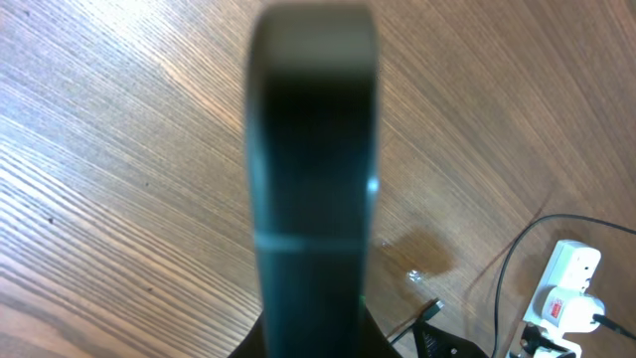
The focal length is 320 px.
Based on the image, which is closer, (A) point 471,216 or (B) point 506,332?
(A) point 471,216

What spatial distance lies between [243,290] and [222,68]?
220 mm

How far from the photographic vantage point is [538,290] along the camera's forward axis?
0.440 meters

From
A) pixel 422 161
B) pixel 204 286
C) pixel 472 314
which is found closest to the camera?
pixel 204 286

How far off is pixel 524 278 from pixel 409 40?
0.352 m

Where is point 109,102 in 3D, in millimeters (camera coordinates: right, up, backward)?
(-171, 63, -262)

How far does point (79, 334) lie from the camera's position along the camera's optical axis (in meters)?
0.305

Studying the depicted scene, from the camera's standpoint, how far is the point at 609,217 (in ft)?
1.458

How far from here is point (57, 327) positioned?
298mm

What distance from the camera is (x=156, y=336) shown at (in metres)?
0.325

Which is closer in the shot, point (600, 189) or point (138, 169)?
point (138, 169)

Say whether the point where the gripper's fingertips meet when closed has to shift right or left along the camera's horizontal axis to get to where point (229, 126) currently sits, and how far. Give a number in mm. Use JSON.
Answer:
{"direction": "left", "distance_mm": 80}

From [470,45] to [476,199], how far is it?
17.2 centimetres

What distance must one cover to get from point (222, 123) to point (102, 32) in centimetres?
11.2

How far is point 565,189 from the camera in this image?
16.18 inches

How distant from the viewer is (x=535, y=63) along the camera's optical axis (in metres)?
0.352

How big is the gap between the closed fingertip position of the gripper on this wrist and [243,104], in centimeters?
22.8

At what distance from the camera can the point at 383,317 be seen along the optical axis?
389mm

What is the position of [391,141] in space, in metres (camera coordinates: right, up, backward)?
(0.075, 0.040, -0.333)

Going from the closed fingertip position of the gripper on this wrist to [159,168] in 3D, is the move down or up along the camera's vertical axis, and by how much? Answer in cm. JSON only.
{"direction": "up", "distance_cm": 4.4}

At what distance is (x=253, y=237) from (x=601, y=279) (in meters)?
0.519

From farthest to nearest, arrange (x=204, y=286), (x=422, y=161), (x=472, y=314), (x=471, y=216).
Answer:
(x=472, y=314), (x=471, y=216), (x=422, y=161), (x=204, y=286)

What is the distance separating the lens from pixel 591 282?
1.547 feet

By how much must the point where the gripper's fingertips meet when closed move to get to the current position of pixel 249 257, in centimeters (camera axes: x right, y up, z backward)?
(-6.9, -4.4, -23.2)

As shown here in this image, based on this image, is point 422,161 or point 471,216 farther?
point 471,216

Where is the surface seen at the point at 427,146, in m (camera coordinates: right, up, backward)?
(0.117, 0.036, -0.345)

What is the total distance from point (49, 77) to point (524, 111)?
1.507ft
